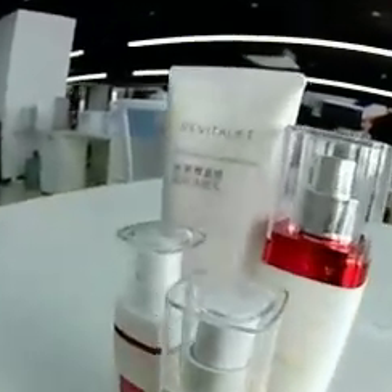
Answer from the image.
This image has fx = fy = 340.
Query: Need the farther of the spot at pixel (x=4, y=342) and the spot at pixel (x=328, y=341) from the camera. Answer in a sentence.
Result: Of the spot at pixel (x=4, y=342) and the spot at pixel (x=328, y=341), the one with the larger depth is the spot at pixel (x=4, y=342).
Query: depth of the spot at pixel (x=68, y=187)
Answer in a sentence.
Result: The photo places the spot at pixel (x=68, y=187) at a depth of 3.63 m.
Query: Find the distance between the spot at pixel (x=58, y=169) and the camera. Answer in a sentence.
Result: From the lens, the spot at pixel (x=58, y=169) is about 3.55 m away.
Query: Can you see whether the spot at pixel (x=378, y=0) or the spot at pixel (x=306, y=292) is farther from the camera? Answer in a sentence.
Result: Of the spot at pixel (x=378, y=0) and the spot at pixel (x=306, y=292), the more distant from the viewpoint is the spot at pixel (x=378, y=0).
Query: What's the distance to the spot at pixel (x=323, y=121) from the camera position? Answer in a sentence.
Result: From the lens, the spot at pixel (x=323, y=121) is about 4.74 m away.
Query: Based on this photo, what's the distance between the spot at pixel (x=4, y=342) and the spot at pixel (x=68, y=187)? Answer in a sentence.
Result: As the crow flies, the spot at pixel (x=4, y=342) to the spot at pixel (x=68, y=187) is 3.66 m.
